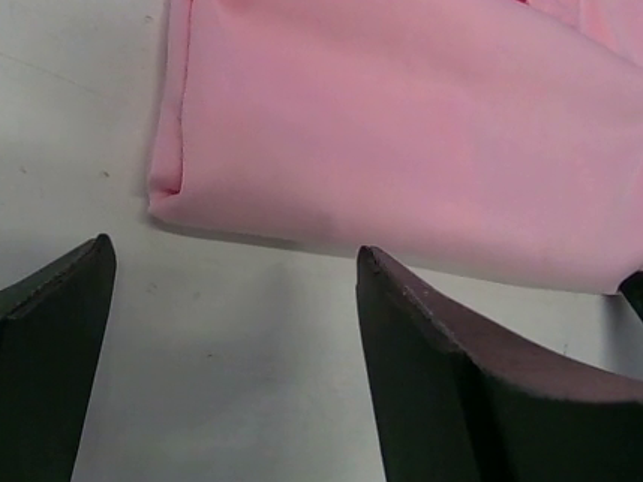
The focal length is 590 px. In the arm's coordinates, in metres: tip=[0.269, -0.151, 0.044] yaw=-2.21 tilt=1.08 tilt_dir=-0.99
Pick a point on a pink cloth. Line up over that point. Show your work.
Pink cloth: pixel (411, 17)
Where the gripper would land: (175, 253)
Offset right in the image ≈ 0.068 m
Offset up in the image ≈ 0.079 m
Image right, in the arm's axes = (cos(yaw), sin(yaw)) = (cos(-2.21), sin(-2.21)) = (-0.597, -0.803)
Image up, in the arm's axes = (-sin(yaw), cos(yaw)) = (0.803, -0.597)
Move = offset right * image right + offset up * image up = 0.068 * (-0.597, -0.803) + 0.079 * (0.803, -0.597) = (0.023, -0.102) m
Target = tip + move = (0.269, -0.151) + (0.023, -0.102) = (0.292, -0.253) m
Distance to move = sqrt(0.023^2 + (-0.102)^2) = 0.105 m
Lined up already (within 0.02 m)? 0.105 >= 0.02, so no
